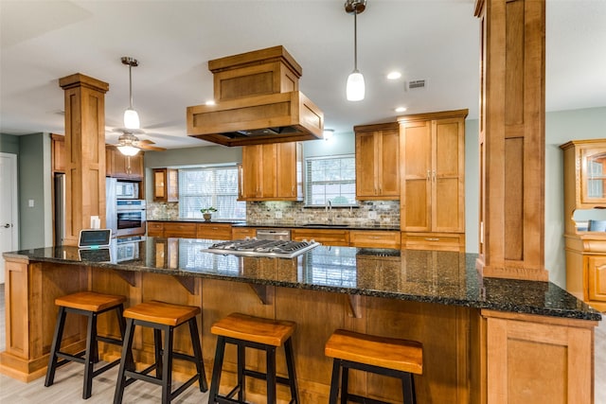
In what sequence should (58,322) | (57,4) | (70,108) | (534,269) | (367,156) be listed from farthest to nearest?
(367,156)
(70,108)
(58,322)
(57,4)
(534,269)

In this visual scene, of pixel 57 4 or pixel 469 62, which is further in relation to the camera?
pixel 469 62

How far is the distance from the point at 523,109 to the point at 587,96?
9.42 feet

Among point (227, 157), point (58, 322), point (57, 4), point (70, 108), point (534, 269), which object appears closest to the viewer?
point (534, 269)

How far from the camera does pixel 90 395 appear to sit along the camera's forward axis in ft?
6.65

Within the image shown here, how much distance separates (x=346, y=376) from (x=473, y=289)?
2.44 ft

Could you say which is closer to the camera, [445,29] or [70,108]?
[445,29]

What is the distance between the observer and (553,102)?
3.49 metres

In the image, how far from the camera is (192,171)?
6.46m

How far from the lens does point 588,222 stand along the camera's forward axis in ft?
12.2

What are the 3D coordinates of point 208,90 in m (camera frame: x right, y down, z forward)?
(-0.96, -1.14, 3.13)

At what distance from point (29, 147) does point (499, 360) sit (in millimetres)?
6672

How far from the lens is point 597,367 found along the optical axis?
2.45m

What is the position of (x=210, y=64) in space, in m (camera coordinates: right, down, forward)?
(-0.73, -1.08, 2.42)

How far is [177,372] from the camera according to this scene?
2.20 m

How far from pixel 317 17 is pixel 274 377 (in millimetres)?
2037

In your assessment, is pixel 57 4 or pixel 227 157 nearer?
pixel 57 4

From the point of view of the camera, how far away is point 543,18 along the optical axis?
1376 millimetres

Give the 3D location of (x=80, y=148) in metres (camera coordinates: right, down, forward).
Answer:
(-1.91, -0.47, 2.65)

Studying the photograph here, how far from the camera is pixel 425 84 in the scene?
2.96 metres

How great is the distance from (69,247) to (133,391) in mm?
1307

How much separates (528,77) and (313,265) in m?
1.39

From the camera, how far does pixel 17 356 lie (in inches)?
90.5
